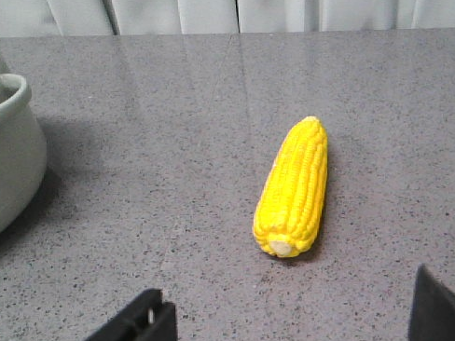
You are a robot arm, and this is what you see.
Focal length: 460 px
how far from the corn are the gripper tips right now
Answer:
225 mm.
